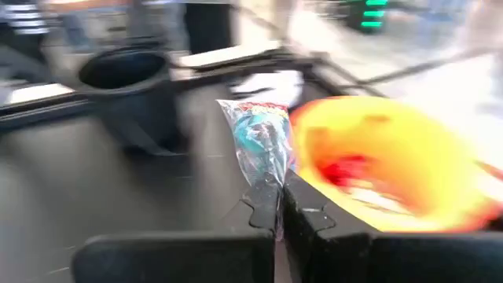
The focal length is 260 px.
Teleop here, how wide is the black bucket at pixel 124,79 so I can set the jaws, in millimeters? 113 millimeters or so.
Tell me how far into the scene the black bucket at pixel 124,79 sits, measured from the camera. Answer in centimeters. The black bucket at pixel 124,79 sits about 47.9 centimeters away.
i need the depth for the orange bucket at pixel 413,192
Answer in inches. Close to 11.8 inches.
